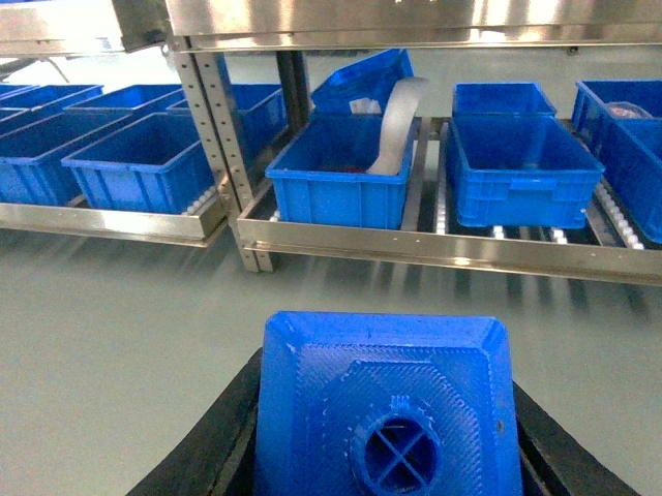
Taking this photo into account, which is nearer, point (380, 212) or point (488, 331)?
point (488, 331)

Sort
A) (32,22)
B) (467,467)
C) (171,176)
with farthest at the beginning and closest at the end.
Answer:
(171,176)
(32,22)
(467,467)

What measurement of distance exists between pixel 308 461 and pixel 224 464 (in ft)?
0.042

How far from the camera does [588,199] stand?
1.020 meters

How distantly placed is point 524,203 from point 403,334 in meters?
1.092

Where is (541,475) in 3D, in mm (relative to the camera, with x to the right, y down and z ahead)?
(32, 34, 65)

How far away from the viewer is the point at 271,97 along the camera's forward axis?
1687mm

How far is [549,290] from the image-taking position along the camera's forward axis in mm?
1369

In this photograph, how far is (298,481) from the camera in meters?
0.064

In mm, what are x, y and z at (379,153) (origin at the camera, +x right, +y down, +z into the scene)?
(136, -363, 1446)

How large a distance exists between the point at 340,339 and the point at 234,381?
0.028 meters

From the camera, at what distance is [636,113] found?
142.8 cm

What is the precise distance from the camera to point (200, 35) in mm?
843

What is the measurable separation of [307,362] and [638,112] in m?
1.794

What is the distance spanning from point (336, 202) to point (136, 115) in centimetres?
106.8

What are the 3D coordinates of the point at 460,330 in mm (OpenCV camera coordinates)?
(20, 12, 71)

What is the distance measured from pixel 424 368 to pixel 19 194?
170.1cm

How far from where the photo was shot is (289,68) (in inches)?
63.98

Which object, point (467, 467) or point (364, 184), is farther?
point (364, 184)

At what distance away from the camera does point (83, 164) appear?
3.958 ft

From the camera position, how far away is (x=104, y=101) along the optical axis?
1939 millimetres

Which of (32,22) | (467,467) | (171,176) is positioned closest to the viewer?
(467,467)
